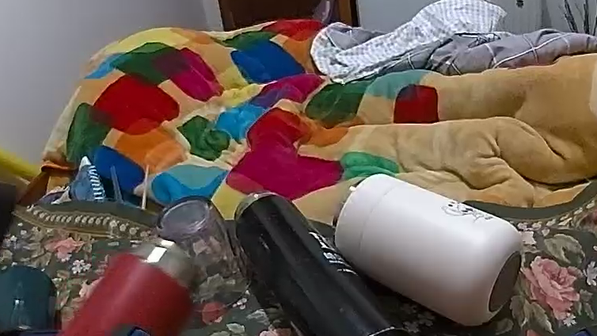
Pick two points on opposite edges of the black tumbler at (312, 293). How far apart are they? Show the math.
Physical span: about 6.0 cm
Edges: (286, 316), (347, 263)
Span in pixels = sqrt((347 - 286)^2 + (316 - 263)^2) = 81 px
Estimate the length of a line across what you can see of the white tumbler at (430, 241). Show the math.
Physical span: about 8.0 cm
Edges: (404, 295), (452, 200)
Span in pixels = sqrt((452 - 404)^2 + (295 - 200)^2) = 106 px
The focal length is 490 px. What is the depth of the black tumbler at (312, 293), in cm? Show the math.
Depth = focal length * physical span / span in pixels = 490 * 6.0 / 81 = 36.3 cm
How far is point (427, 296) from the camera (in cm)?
35.0
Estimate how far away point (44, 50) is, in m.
1.572
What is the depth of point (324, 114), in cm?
89.6
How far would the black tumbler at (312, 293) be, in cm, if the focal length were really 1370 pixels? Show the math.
Depth = focal length * physical span / span in pixels = 1370 * 6.0 / 81 = 101.5 cm
